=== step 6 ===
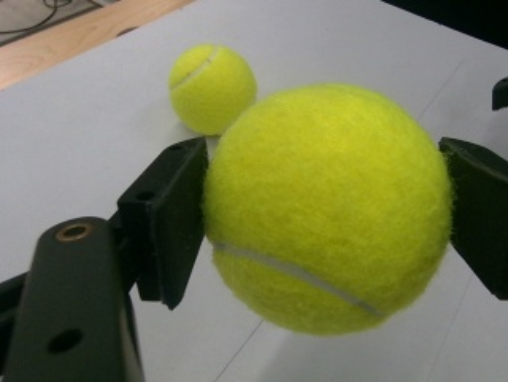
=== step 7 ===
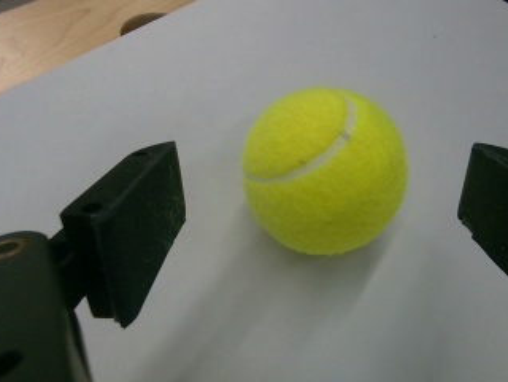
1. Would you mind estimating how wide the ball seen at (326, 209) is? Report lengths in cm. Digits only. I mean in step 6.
6.7
